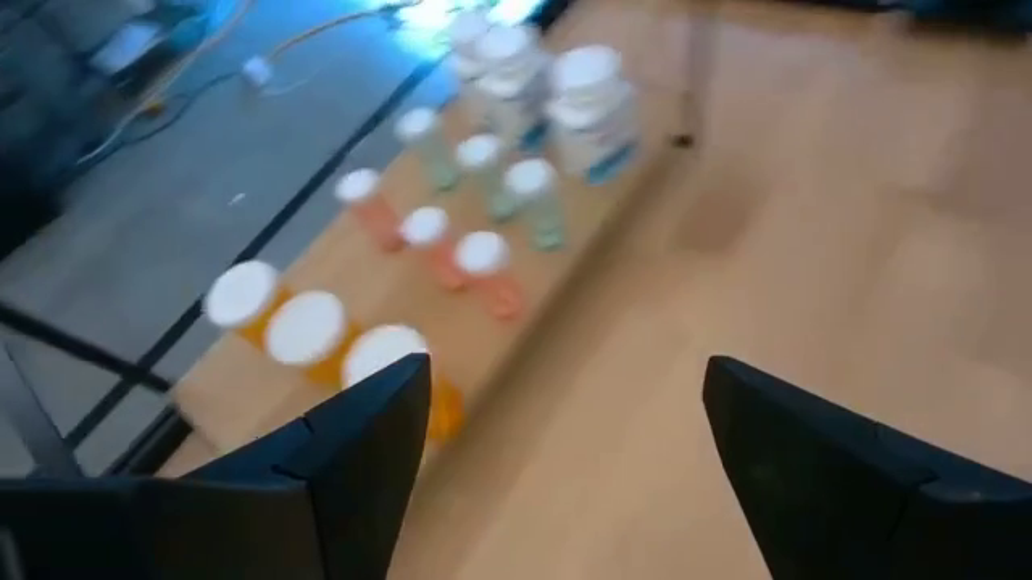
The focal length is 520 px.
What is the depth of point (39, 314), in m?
1.862
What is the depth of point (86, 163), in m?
2.356
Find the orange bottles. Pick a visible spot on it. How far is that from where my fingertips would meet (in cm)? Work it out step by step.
Where the fingertips would meet: pixel (569, 386), depth ≈ 11.0 cm
Orange bottles: pixel (307, 329), depth ≈ 28.2 cm
Ahead = object depth − fingertip depth = 28.2 − 11.0 = 17.2 cm
Right of the fingertips ≈ -12.6 cm
Down from the fingertips ≈ -0.1 cm
Distance = √(ahead² + right² + down²) = √(17.2² + (-12.6)² + (-0.1)²) = 21.3 cm
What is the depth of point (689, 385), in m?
0.330
